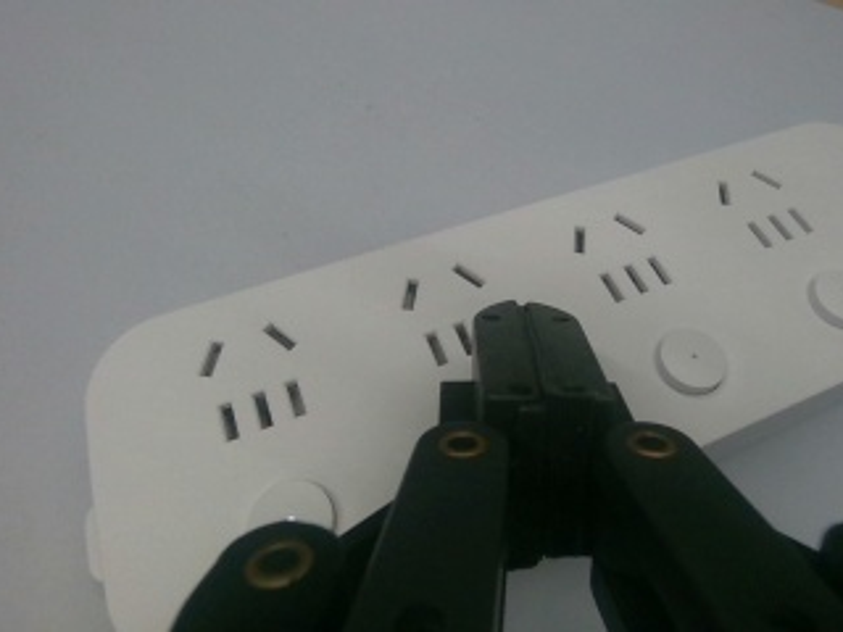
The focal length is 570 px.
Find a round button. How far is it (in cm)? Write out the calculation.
Pixel: (688, 351)
Endpoints: (657, 362), (725, 362)
Size in pixels = 725 - 657 = 68 px
Real size ~ 1.4 cm
Depth = focal length * real size / size in pixels = 570 * 1.4 / 68 = 11.7 cm
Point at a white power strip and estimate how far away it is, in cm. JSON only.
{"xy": [762, 269], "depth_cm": 13.2}
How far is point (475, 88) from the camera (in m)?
0.203
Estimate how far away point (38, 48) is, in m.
0.202
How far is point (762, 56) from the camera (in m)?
0.223
